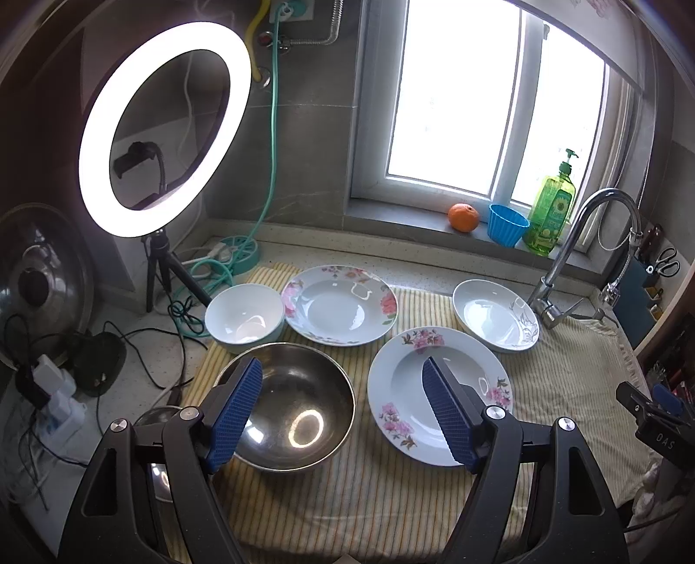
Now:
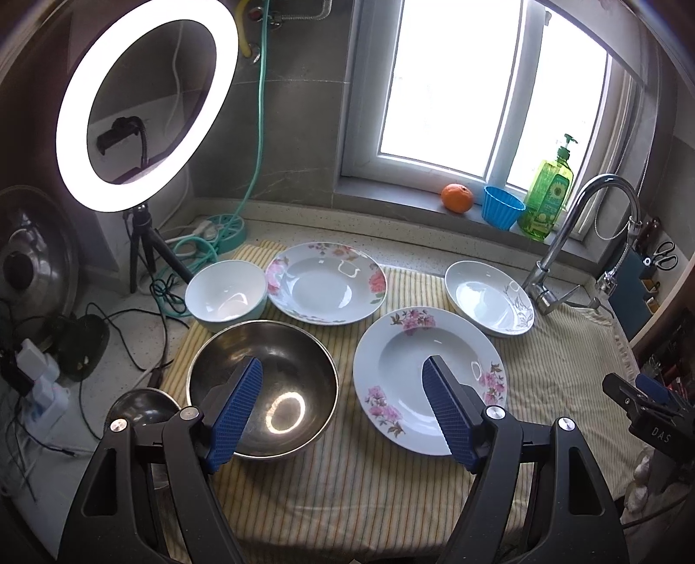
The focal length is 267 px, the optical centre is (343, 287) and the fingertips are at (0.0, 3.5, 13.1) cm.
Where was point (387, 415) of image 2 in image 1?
[400, 430]
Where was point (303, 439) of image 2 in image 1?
[321, 453]
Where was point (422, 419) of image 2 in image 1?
[432, 432]
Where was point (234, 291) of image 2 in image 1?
[251, 314]
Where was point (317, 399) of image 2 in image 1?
[334, 416]
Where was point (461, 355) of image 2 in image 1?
[468, 372]
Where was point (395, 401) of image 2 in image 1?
[408, 416]
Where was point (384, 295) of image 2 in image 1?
[395, 316]
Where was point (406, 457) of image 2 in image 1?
[418, 468]
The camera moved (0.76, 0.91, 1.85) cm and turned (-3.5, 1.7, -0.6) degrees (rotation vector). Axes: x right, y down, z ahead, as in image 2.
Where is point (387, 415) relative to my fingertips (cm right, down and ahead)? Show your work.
Match in image 1: (400, 430)
Lens distortion: too large to triangulate
Depth by eye ≈ 25.5 cm
Right of the camera ≈ 4.6 cm
Down from the camera ≈ 13.5 cm
From the fingertips = (right, down, depth) - fingertips = (4.6, 13.5, 25.5) - (0.0, 3.5, 13.1) = (4.6, 10.0, 12.4) cm
Would closing now pinch that exact spot? no
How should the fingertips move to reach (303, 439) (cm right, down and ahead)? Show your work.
Match in image 1: (321, 453)
Lens distortion: too large to triangulate
Depth by eye ≈ 21.0 cm
Right of the camera ≈ -3.6 cm
Down from the camera ≈ 13.6 cm
From the fingertips = (right, down, depth) - fingertips = (-3.6, 13.6, 21.0) - (0.0, 3.5, 13.1) = (-3.6, 10.1, 7.9) cm
Would closing now pinch that exact spot? no
